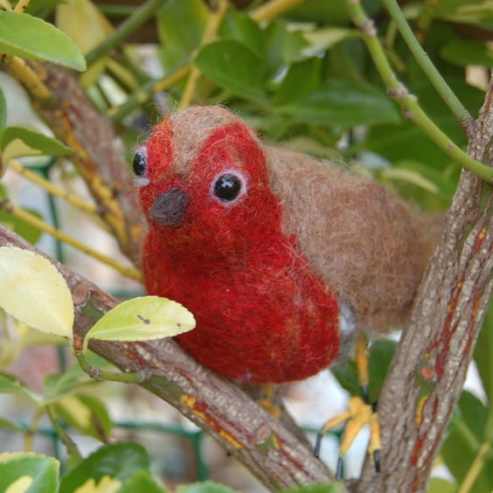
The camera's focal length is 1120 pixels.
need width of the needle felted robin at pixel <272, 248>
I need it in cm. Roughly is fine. I'd put it at 6 cm.
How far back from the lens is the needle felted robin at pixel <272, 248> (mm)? It's 286 mm away.
